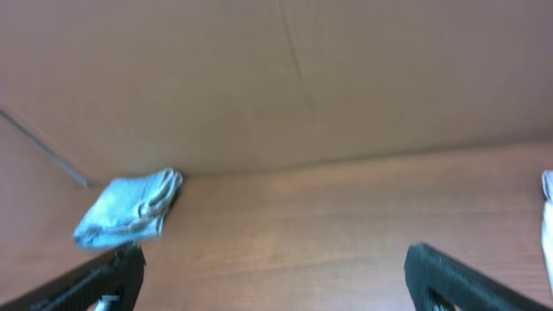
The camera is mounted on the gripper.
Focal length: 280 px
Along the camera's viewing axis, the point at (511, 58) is 474 mm out.
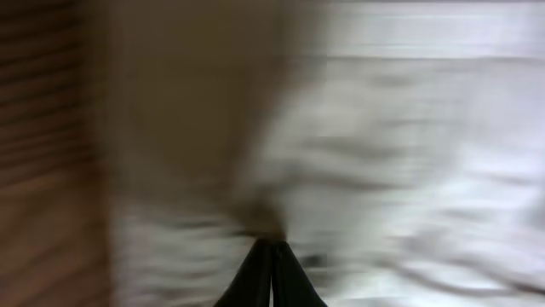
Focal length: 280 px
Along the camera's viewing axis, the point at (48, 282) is 112 mm out.
